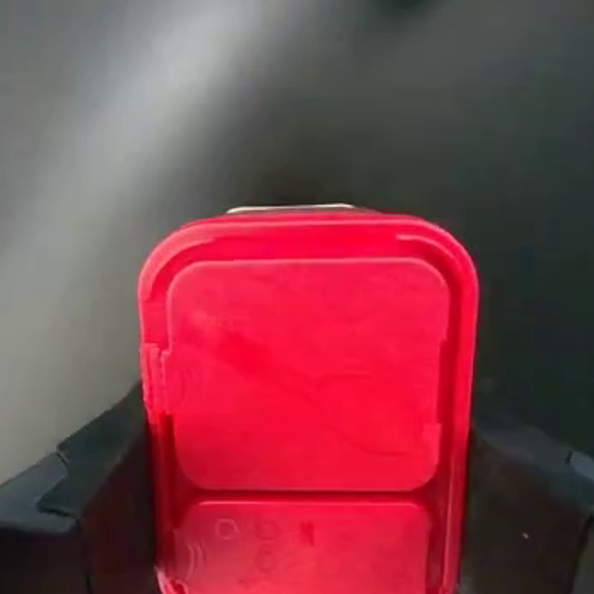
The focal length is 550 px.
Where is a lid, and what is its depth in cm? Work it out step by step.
Pixel: (308, 304)
Opposite edges: (147, 411), (468, 411)
Size in pixels = 468 - 147 = 321 px
Actual size ≈ 4.6 cm
Distance from the camera = focal length × actual size / size in pixels = 550 × 4.6 / 321 = 7.9 cm
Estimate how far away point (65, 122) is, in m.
0.21
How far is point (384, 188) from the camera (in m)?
0.21
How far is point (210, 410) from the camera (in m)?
0.08
